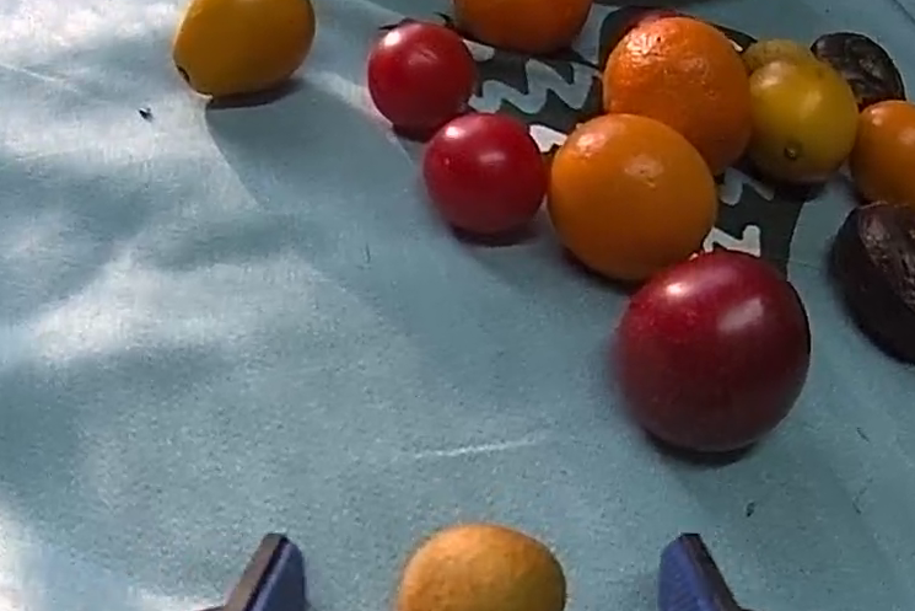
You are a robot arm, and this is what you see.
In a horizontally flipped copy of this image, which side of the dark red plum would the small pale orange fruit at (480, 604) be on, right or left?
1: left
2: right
2
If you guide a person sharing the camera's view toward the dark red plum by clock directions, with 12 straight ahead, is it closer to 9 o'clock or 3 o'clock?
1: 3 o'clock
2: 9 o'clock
1
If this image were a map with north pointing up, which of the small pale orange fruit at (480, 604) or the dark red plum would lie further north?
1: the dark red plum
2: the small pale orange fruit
1
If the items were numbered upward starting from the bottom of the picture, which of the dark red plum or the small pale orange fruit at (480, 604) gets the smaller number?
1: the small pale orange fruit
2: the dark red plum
1
